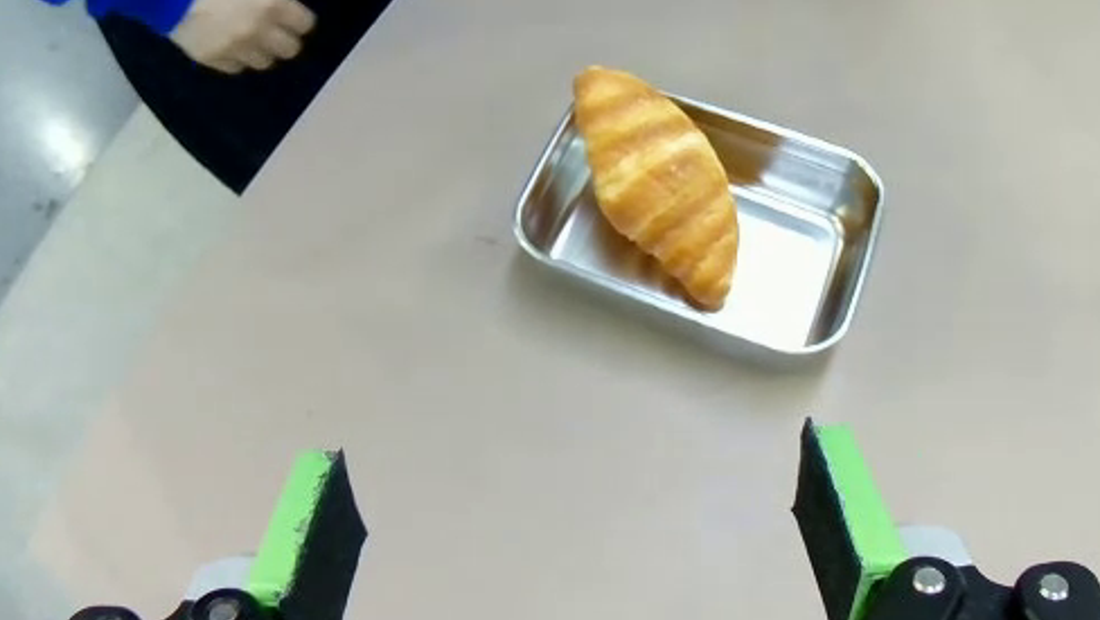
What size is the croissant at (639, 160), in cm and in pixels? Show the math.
Physical size ≈ 12.5 cm
Edges: (575, 96), (736, 257)
Size in pixels = √((736 - 575)² + (257 - 96)²) = 228 px
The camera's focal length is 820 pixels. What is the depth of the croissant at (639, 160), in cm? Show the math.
Depth = focal length × physical size / size in pixels = 820 × 12.5 / 228 = 45.0 cm
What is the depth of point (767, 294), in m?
0.460
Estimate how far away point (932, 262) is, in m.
0.462
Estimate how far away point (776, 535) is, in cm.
39.1
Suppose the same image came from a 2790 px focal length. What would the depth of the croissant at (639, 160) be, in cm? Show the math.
Depth = focal length × physical size / size in pixels = 2790 × 12.5 / 228 = 153.0 cm
